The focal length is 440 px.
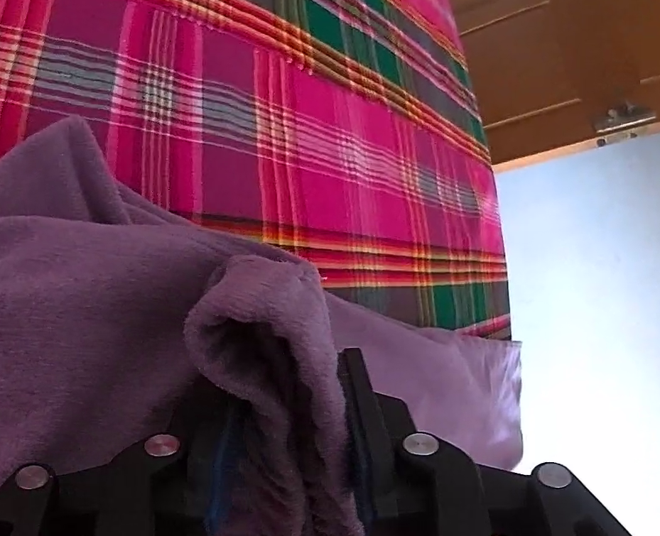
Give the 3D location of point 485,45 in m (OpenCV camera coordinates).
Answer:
(0.557, -0.766, 1.327)

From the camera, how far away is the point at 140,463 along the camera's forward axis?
7.0cm

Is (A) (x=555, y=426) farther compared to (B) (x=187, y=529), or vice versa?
(A) (x=555, y=426)

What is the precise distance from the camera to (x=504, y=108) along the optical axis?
3.861 ft

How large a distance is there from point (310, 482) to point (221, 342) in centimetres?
4.2

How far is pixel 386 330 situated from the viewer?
226 mm

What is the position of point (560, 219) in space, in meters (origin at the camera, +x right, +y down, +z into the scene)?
(0.737, -0.147, 1.259)

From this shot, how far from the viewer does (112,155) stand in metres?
0.146

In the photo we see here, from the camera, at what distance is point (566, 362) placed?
120.9 cm

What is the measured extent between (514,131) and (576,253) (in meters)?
0.426

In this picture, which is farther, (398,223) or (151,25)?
(398,223)

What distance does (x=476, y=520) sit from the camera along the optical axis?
6.0 centimetres

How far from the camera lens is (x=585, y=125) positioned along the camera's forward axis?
3.199ft

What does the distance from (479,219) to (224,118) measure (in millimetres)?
317

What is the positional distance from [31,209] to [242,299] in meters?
0.073

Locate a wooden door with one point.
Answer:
(653,30)

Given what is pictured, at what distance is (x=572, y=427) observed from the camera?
1.187 metres

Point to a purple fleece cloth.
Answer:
(14, 327)

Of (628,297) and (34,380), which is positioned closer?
(34,380)
